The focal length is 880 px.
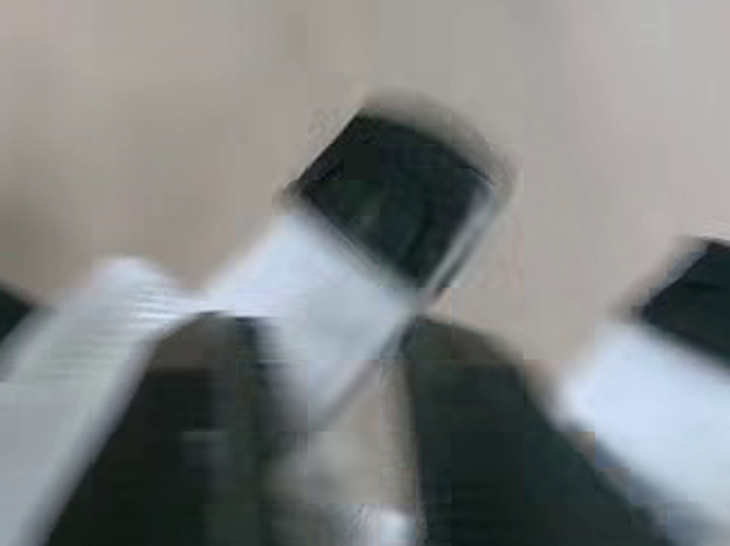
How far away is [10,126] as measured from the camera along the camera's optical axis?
0.521ft

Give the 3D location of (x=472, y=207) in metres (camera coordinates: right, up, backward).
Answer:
(0.013, 0.008, -0.112)

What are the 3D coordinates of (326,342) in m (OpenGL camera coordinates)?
(-0.005, -0.008, -0.104)

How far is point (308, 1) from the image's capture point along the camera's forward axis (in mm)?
206

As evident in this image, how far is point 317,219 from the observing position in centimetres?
10.7

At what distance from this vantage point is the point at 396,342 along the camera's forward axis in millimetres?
97

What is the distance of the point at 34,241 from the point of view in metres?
0.151

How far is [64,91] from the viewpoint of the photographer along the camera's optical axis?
0.547 feet

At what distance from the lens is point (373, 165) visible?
10.9 cm

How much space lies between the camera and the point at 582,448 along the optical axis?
0.075m

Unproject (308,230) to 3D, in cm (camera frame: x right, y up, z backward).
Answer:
(-0.7, 0.5, -10.6)

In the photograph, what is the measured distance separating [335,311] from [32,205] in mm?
78

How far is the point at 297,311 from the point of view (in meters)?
0.104
